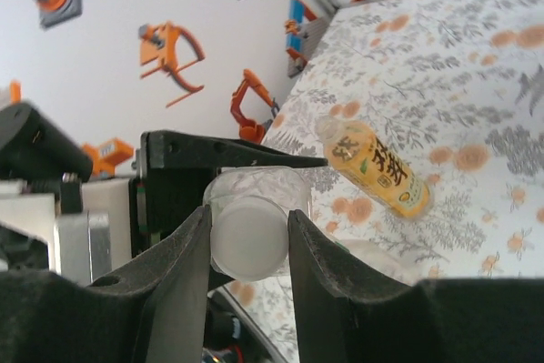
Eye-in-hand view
Question: Lateral alignment with the yellow-orange bottle: which direction should the gripper move?
Answer: Right

Question: In the photo, does the yellow-orange bottle lie right or left of the white cap seen at (246, 253)?
Answer: Right

Question: Considering only the vertical axis of the image, is the white cap seen at (246, 253) down or up from the yellow-orange bottle?
Answer: Down

